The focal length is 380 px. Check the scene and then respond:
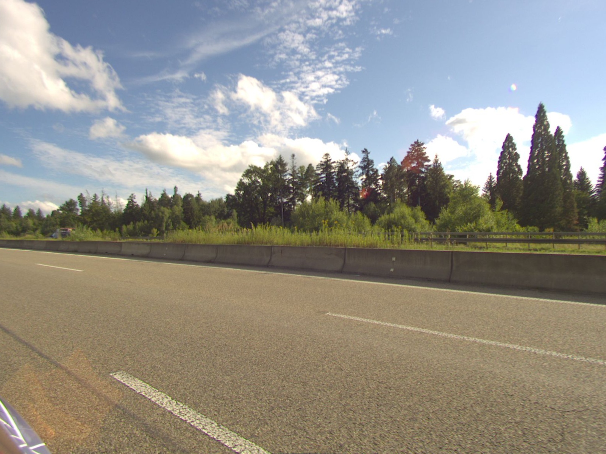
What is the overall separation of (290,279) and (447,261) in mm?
4404

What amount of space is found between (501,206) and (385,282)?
38.8m

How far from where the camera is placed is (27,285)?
10923 millimetres

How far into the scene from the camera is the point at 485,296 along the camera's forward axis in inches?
314

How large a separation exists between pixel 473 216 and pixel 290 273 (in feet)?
97.7

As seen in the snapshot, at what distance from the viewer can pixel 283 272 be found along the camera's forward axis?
42.3 ft

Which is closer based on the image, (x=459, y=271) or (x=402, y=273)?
(x=459, y=271)

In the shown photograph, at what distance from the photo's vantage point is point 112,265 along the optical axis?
17252 millimetres

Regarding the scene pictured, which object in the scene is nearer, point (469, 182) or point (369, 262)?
point (369, 262)

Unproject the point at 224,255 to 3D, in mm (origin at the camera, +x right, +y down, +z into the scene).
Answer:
(-3438, 1224, 16632)

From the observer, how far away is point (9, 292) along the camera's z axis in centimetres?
971

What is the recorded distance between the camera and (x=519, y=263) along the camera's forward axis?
895cm

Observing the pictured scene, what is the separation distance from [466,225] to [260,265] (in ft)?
96.5

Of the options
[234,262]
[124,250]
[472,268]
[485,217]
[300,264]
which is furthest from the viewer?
[485,217]

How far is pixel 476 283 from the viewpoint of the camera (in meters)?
9.43

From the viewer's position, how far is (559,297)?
7648 mm

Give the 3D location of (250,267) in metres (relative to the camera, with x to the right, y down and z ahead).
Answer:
(-2.08, 1.55, 15.08)

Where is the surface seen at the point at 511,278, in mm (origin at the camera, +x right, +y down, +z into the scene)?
(4981, 1184, 8962)

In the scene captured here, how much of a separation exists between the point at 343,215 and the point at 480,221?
556 inches

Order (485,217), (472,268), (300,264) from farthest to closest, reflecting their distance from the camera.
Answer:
1. (485,217)
2. (300,264)
3. (472,268)

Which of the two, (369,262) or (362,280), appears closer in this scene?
(362,280)

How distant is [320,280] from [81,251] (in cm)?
2370

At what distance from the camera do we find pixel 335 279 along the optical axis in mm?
10998
